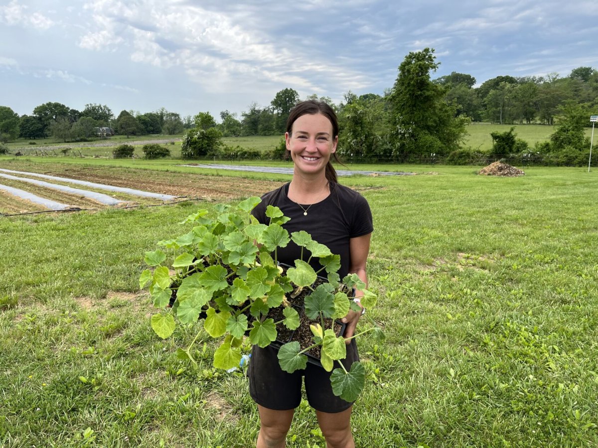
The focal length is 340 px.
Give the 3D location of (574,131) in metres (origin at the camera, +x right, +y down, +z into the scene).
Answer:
(22.64, -7.59, 27.86)

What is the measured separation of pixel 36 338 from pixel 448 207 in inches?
346

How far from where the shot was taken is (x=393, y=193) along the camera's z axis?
11797 mm

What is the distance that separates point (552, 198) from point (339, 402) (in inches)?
455

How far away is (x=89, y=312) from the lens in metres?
3.39

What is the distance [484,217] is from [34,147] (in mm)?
76488

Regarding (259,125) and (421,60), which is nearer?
(421,60)

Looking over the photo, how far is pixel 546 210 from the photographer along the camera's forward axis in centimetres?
835

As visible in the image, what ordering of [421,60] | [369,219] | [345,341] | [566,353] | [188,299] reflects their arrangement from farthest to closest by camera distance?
[421,60] → [566,353] → [369,219] → [345,341] → [188,299]

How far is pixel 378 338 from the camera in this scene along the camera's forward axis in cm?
122

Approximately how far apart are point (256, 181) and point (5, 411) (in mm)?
15567

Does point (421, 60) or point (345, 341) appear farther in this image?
point (421, 60)

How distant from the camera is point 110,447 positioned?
6.50 feet

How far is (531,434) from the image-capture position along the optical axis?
6.81 feet

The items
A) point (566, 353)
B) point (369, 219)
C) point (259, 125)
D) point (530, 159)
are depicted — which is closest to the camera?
point (369, 219)

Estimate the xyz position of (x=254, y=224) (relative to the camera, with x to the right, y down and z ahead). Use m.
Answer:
(-0.17, 0.00, 1.31)

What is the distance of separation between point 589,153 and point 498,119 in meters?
45.3

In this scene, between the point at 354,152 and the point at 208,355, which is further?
the point at 354,152

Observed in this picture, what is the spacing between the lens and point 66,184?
48.2 feet

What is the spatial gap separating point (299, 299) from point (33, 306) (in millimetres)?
3580

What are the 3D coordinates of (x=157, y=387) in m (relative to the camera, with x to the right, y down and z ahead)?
(-1.03, 1.19, 2.46)

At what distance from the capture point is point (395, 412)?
2.27 meters

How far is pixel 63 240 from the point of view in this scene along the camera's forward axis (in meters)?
5.82
